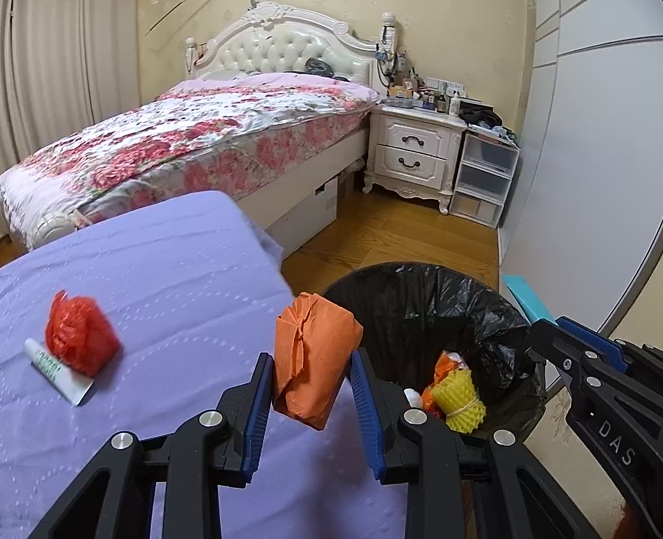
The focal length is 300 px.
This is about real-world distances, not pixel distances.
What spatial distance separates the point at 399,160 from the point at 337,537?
5.712ft

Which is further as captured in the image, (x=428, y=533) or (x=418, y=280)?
(x=418, y=280)

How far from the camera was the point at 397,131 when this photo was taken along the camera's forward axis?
153.4 centimetres

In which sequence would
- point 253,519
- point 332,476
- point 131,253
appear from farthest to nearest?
point 131,253
point 332,476
point 253,519

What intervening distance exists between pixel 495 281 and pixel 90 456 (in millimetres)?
1454

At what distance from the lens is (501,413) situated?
0.877ft

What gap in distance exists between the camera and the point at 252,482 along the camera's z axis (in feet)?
0.393

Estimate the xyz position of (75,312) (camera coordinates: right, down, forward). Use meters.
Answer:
(-0.170, 0.026, 0.146)

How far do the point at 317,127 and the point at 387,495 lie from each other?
47.26 inches

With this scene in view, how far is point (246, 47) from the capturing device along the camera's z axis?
1.847 metres

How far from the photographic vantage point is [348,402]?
160 millimetres

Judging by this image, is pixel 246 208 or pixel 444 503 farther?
pixel 246 208

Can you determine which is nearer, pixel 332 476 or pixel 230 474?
pixel 230 474

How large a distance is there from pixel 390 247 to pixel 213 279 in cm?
123.1

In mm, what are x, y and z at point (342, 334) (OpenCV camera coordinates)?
(5, 26, 118)

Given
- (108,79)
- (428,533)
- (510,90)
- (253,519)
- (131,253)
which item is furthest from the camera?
(108,79)

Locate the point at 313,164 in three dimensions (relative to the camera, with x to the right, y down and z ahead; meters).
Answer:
(-0.069, -0.436, 1.195)

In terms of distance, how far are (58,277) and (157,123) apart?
85.5cm

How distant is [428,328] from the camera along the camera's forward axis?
1.214 ft

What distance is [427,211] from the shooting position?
171.6 centimetres

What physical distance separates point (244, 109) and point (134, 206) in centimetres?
55.2

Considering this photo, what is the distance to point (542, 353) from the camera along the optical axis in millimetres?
127

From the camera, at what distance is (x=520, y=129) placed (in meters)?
1.476
